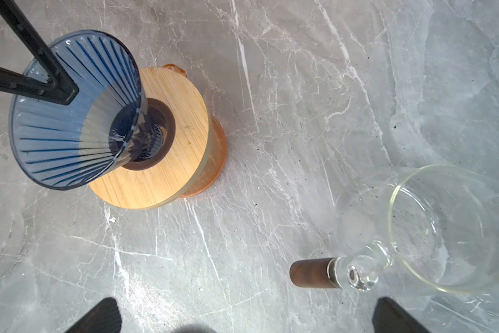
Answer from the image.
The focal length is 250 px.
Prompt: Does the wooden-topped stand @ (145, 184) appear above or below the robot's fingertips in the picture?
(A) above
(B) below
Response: (A)

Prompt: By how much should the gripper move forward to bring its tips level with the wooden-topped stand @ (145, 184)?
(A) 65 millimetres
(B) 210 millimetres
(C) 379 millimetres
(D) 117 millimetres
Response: (D)

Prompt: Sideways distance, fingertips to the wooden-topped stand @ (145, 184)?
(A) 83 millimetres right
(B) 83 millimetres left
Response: (B)

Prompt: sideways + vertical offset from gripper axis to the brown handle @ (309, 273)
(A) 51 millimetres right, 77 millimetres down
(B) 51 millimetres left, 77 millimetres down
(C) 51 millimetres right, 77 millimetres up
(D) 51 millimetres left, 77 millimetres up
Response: (A)

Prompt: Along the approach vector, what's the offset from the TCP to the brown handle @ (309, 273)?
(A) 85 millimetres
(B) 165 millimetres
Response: (A)

